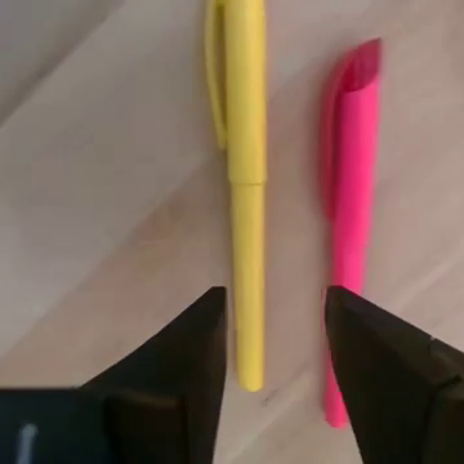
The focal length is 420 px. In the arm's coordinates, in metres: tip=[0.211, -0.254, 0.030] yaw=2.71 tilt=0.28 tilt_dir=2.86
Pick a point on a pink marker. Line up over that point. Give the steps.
Pink marker: pixel (353, 221)
Going straight down, the gripper lands at: (252, 272)
Gap right in the image ≈ 0.032 m
Gap up in the image ≈ 0.016 m
Image right, in the arm's axes = (cos(yaw), sin(yaw)) = (cos(2.71), sin(2.71)) = (-0.908, 0.418)
Image up, in the arm's axes = (-sin(yaw), cos(yaw)) = (-0.418, -0.908)
Move = gap right * image right + gap up * image up = 0.032 * (-0.908, 0.418) + 0.016 * (-0.418, -0.908) = (-0.036, -0.001) m
New position = tip + move = (0.211, -0.254) + (-0.036, -0.001) = (0.175, -0.255) m
Length of the move = sqrt((-0.036)^2 + (-0.001)^2) = 0.036 m
Lined up already (within 0.02 m)? 0.036 >= 0.02, so no
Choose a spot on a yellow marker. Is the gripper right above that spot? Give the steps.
Yellow marker: pixel (241, 193)
Going straight down, the gripper lands at: (252, 272)
Gap right in the image ≈ -0.003 m
Gap up in the image ≈ 0.026 m
Image right, in the arm's axes = (cos(yaw), sin(yaw)) = (cos(2.71), sin(2.71)) = (-0.908, 0.418)
Image up, in the arm's axes = (-sin(yaw), cos(yaw)) = (-0.418, -0.908)
Move = gap right * image right + gap up * image up = -0.003 * (-0.908, 0.418) + 0.026 * (-0.418, -0.908) = (-0.008, -0.025) m
New position = tip + move = (0.211, -0.254) + (-0.008, -0.025) = (0.203, -0.279) m
Length of the move = sqrt((-0.008)^2 + (-0.025)^2) = 0.026 m
Lined up (within 0.02 m)? 0.026 >= 0.02, so no
